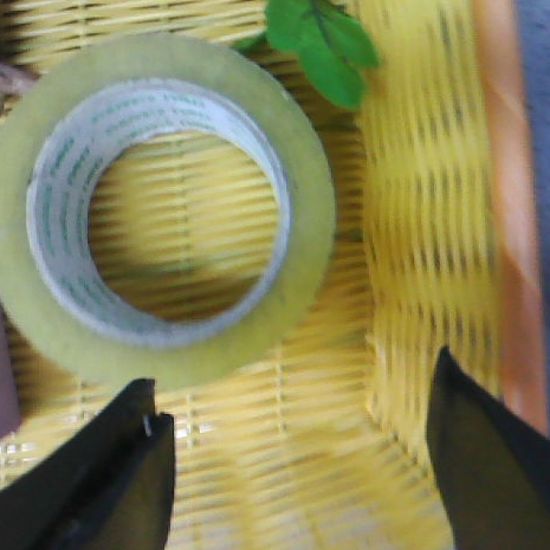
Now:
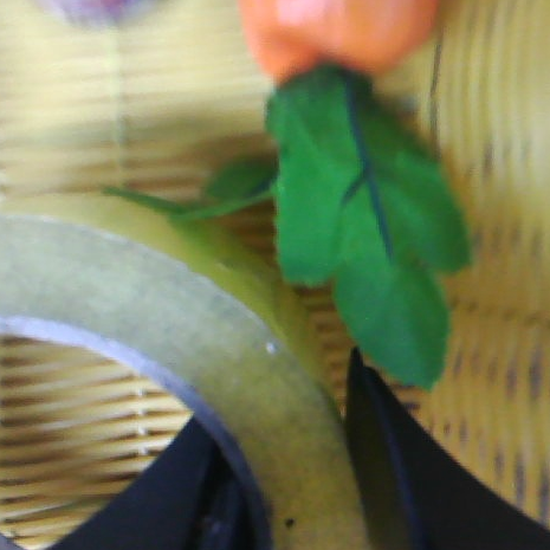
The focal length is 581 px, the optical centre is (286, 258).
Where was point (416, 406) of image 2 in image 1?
[364, 208]
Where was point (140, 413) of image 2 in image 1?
[176, 216]
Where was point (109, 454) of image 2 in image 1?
[154, 246]
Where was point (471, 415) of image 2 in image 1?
[395, 187]
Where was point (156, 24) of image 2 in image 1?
out of view
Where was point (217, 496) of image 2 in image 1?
on the gripper
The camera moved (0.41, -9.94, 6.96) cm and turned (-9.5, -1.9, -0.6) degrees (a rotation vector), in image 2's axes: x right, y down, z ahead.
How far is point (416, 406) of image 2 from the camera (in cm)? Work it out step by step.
Same point in image 1: (364, 208)
Lens distortion: small
Corrected for the turn = (364, 208) rotated by (9.5, 1.9, 0.6) degrees = (387, 109)
Parallax in y = 109 - 406 = -297 px
Pixels from centre = 109 - 258 = -149 px
Depth = (focal length * move down - pixels from centre * move ahead) / parallax = (581 * (-9.94) - (-149) * 6.96) / (-297) = (-5775.14 - (-1037.04)) / (-297) = -4738.1 / (-297) = 16.0 cm
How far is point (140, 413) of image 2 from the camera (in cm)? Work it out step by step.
Same point in image 1: (176, 216)
Lens distortion: small
Corrected for the turn = (176, 216) rotated by (9.5, 1.9, 0.6) degrees = (194, 117)
Parallax in y = 117 - 413 = -296 px
Pixels from centre = 117 - 258 = -141 px
Depth = (focal length * move down - pixels from centre * move ahead) / parallax = (581 * (-9.94) - (-141) * 6.96) / (-296) = (-5775.14 - (-981.36)) / (-296) = -4793.78 / (-296) = 16.2 cm
